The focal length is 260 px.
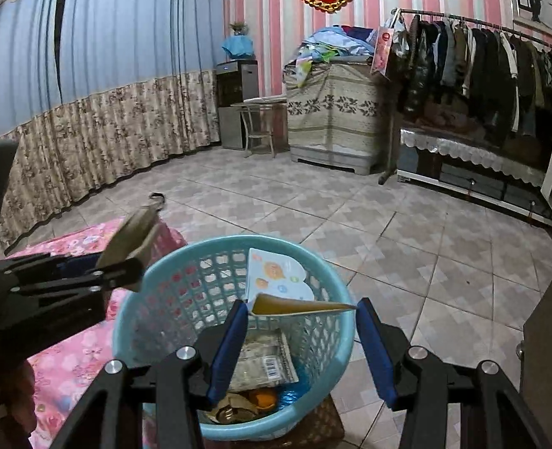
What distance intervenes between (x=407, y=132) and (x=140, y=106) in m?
2.437

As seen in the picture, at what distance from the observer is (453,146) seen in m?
1.384

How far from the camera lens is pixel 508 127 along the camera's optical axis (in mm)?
975

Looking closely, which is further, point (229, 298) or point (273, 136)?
point (273, 136)

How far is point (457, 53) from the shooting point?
3.230 ft

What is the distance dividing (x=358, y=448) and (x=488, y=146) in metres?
1.926

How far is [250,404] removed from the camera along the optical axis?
0.971ft

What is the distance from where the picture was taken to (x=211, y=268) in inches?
13.44

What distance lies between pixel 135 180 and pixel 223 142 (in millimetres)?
1127

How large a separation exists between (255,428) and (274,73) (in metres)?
2.875

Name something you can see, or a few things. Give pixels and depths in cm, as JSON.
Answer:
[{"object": "clothes rack", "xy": [487, 61], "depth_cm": 89.5}, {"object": "light blue lattice basket", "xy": [165, 296], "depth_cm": 29.7}]

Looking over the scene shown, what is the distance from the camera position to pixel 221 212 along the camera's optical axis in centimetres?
149.9

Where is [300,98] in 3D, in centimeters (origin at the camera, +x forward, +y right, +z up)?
(188.8, 17.3, 101.0)

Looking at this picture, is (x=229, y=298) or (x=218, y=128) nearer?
(x=229, y=298)

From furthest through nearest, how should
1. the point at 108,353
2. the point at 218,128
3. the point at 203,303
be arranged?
1. the point at 218,128
2. the point at 203,303
3. the point at 108,353

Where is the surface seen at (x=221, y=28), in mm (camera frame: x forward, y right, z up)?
(2402, -720, 2357)

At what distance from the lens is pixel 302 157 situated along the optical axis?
2.160m

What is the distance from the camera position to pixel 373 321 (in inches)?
3.60
